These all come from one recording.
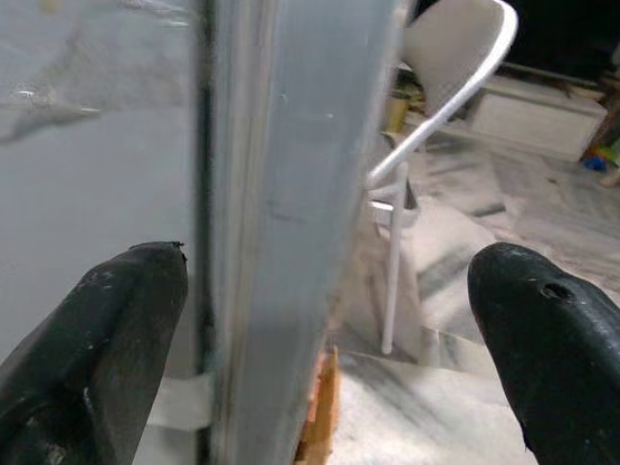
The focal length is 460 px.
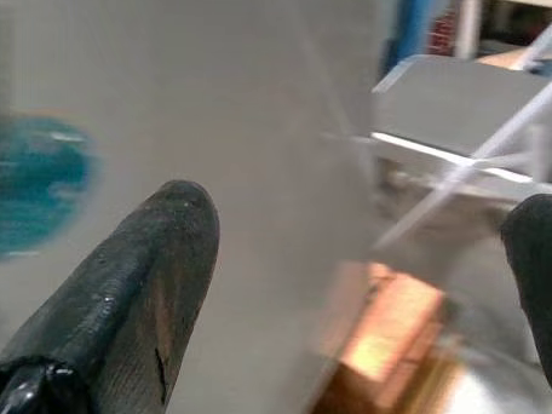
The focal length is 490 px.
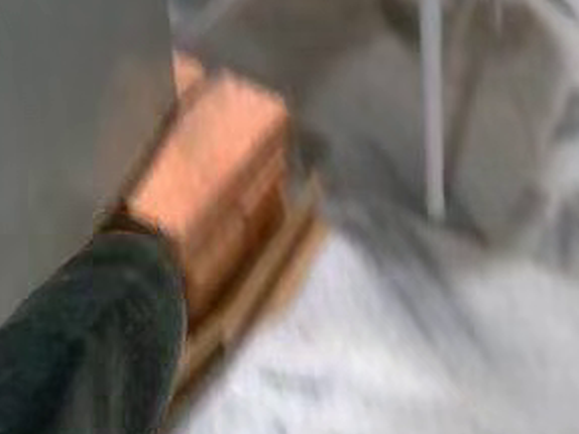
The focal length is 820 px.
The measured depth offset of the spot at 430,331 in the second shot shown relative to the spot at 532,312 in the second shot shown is 708 mm.
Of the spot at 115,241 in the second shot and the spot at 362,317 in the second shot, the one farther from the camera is the spot at 362,317 in the second shot.
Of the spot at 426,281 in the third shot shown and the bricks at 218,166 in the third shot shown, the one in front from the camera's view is the bricks at 218,166 in the third shot shown.
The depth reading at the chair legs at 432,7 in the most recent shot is 780 mm.
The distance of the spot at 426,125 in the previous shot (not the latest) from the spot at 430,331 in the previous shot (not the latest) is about 343 mm.
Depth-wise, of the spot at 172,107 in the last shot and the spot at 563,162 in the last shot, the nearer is the spot at 172,107 in the last shot.
